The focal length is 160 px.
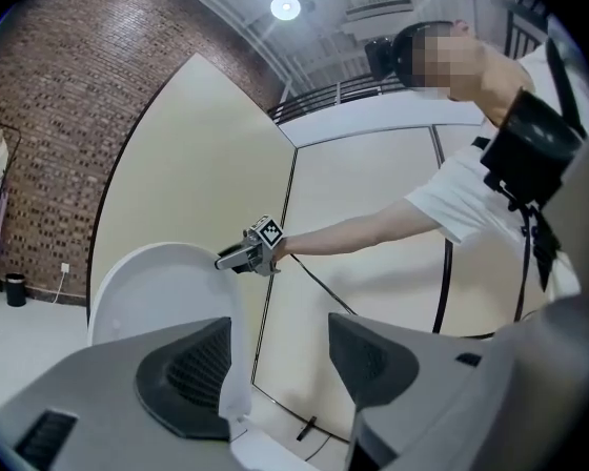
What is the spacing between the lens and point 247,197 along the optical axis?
2.468 ft

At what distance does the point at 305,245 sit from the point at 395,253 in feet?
1.436

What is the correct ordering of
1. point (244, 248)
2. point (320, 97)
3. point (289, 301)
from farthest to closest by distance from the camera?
1. point (320, 97)
2. point (289, 301)
3. point (244, 248)

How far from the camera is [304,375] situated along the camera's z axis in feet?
2.230

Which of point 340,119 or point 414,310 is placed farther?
point 340,119

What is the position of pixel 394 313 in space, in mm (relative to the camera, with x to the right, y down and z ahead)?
(429, 325, 573)

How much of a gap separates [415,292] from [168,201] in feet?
3.298

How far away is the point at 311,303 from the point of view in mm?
775

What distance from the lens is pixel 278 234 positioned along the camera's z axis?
434 millimetres

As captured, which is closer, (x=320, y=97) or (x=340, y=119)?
(x=340, y=119)

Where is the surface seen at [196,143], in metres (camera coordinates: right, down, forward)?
(-0.376, -0.366, 0.501)

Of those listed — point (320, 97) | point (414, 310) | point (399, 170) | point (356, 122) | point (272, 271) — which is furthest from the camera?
point (320, 97)

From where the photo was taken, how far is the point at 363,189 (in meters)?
0.771

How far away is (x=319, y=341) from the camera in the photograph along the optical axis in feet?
2.301

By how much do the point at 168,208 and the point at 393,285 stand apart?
0.924m

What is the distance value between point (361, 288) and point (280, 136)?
986 mm

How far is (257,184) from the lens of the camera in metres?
0.800

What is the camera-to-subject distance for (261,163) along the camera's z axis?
80.8 centimetres

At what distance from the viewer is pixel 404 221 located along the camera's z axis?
0.407m

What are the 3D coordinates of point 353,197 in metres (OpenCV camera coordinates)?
(0.307, -0.198, 0.790)

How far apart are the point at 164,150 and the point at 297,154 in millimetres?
861

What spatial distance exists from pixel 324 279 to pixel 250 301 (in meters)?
0.422

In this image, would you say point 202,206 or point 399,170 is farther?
point 399,170
